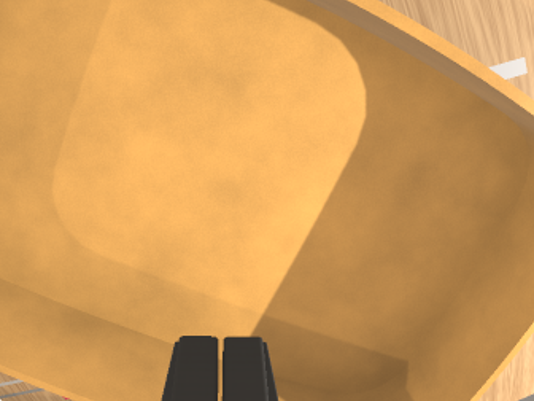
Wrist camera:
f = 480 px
fingers -> the point at 466,62: lateral, vertical, depth? Reply in plain English.
=> Looks like 3 in to the right, 2 in up and 4 in forward.
Robot, is the bin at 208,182 under 10 in from your finger tips? (yes/no)
=> yes
Is the point at 310,123 inside 4 in of the manipulator's finger tips? (yes/no)
=> no
Verify: TCP axis passes within 2 in of the point at 385,242. (yes/no)
=> no
